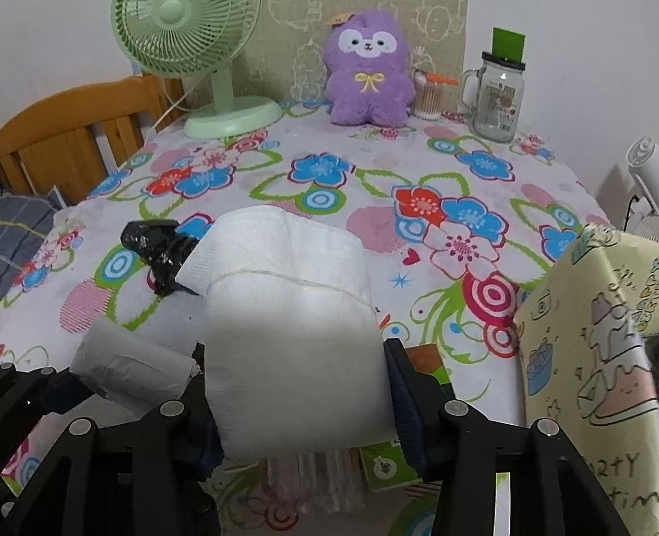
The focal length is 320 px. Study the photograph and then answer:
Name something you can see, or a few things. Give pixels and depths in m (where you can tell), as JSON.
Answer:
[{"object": "green desk fan", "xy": [191, 38], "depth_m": 0.301}, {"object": "glass mug jar", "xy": [496, 98]}, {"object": "green packet", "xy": [384, 467], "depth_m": 0.123}]

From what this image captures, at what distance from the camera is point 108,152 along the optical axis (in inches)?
25.65

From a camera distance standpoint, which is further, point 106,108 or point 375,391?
point 106,108

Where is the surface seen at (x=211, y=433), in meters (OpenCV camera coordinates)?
(-0.030, 0.044, 0.072)

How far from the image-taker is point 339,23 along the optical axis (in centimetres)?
41.5

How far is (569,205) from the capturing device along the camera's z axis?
1.043ft

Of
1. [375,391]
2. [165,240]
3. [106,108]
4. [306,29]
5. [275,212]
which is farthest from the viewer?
[106,108]

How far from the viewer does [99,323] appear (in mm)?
115

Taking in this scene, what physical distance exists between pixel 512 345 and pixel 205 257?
0.649 feet

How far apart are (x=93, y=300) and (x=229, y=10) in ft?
1.18

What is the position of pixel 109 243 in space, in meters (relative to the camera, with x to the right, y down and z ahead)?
(-0.221, -0.024, 0.269)

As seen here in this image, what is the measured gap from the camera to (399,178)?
34.0 cm

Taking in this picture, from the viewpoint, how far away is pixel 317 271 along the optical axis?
0.370ft

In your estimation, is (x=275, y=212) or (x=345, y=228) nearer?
(x=275, y=212)

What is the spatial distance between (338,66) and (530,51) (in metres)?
0.39

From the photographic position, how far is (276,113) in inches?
19.02

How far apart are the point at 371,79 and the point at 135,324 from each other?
0.43m

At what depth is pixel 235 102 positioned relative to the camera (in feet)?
1.65
